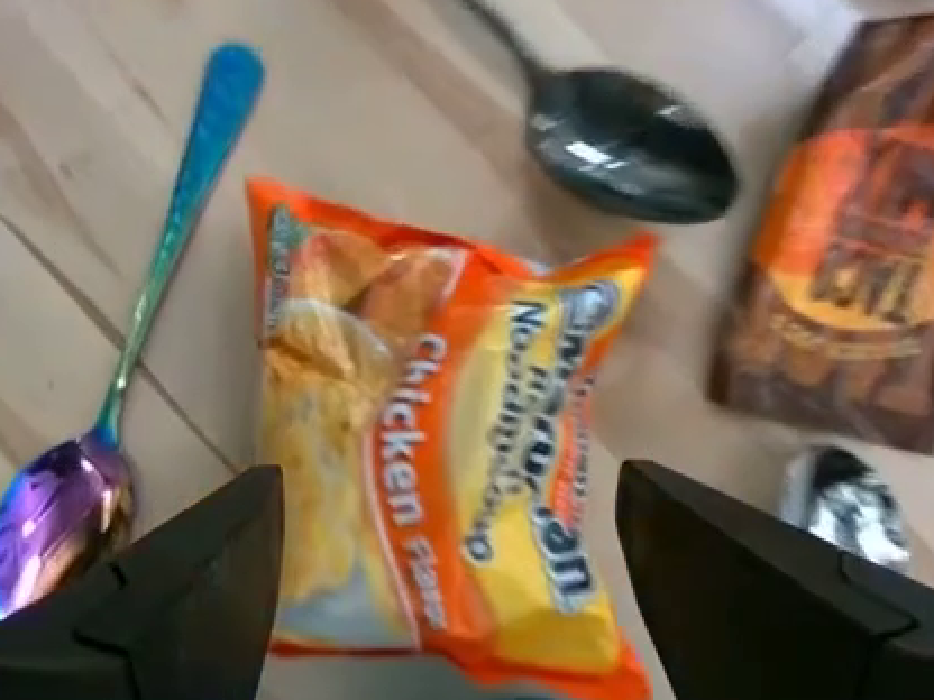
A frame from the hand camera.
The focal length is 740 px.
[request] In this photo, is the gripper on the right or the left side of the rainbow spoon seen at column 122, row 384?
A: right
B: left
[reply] A
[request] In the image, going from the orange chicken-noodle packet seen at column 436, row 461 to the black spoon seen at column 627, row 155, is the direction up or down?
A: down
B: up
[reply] B
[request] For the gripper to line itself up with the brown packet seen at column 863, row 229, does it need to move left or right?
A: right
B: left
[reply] A
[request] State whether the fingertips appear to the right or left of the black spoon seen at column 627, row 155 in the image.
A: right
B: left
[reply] B
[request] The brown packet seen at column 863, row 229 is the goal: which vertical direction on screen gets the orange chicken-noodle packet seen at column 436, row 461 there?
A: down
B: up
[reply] B
